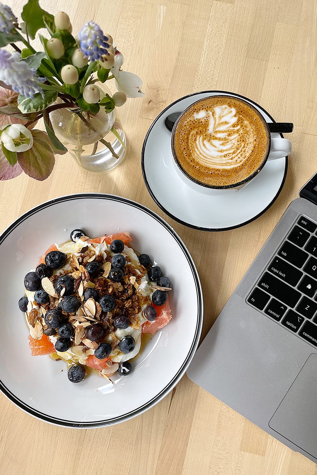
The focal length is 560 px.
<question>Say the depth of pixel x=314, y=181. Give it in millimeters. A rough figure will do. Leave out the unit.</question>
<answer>541</answer>
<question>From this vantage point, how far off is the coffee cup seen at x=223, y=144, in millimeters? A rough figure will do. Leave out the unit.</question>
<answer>514</answer>
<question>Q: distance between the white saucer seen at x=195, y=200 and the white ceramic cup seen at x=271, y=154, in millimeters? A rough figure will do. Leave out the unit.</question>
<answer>85</answer>
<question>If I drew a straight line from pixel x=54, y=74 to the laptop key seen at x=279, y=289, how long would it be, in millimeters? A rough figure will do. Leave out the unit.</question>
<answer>284</answer>
